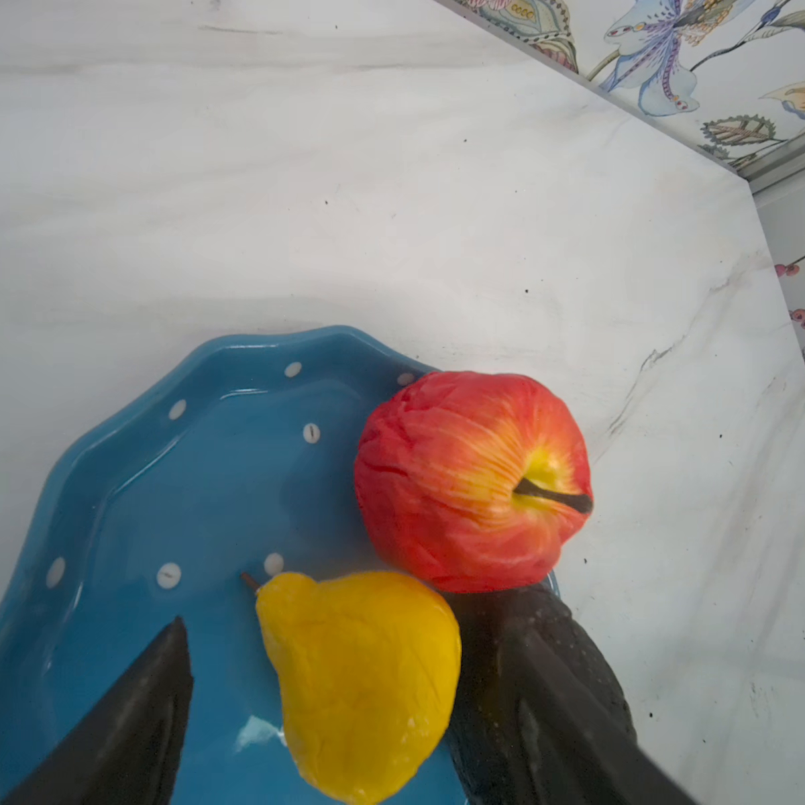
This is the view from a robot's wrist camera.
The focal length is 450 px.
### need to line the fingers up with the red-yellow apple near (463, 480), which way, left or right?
Right.

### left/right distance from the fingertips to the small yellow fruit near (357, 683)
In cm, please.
Right by 0.2 centimetres.

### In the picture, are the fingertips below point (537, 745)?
No.

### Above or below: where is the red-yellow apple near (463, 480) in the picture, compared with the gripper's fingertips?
Above.

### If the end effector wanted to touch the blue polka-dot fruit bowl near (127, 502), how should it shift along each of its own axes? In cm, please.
Left by 6.4 centimetres, up by 0.1 centimetres, forward by 4.2 centimetres.

